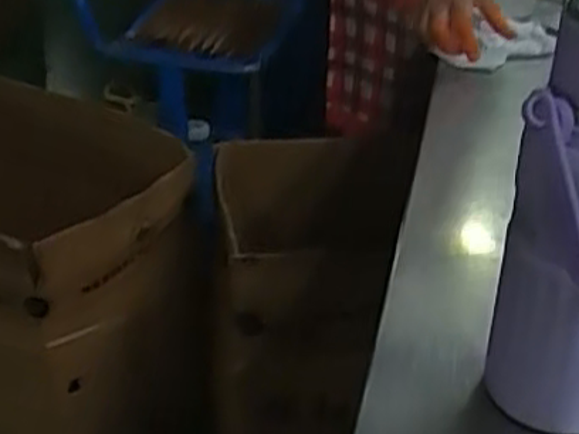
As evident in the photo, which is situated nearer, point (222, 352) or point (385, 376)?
point (385, 376)

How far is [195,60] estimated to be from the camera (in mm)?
1441

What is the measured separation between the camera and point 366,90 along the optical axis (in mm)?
1508

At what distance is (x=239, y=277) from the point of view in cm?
113.3

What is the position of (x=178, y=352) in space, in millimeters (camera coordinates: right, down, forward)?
(-153, 187, 1277)

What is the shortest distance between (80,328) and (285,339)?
0.30 meters

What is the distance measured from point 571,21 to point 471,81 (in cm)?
67.7

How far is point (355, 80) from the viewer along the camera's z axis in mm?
1625

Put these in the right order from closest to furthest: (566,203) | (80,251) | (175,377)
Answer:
(566,203) → (80,251) → (175,377)

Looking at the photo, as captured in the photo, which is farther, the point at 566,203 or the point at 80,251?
the point at 80,251

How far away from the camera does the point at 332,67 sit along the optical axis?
153.7cm

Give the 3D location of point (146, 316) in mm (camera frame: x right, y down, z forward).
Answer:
(-192, 135, 1253)

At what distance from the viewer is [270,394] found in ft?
4.07

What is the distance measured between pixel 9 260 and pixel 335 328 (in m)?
0.41

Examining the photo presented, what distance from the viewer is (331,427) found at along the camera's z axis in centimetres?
123.1

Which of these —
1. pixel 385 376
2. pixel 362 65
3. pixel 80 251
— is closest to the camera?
pixel 385 376

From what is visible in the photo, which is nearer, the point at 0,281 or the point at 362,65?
the point at 0,281

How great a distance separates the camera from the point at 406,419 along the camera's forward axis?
1.940ft

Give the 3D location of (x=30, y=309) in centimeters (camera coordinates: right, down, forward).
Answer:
(-33.4, 12.0, 120.7)

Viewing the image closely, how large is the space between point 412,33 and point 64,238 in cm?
56.9

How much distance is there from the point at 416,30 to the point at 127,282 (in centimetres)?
54.0

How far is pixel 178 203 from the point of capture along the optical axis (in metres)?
1.30

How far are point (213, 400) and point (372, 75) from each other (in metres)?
0.58
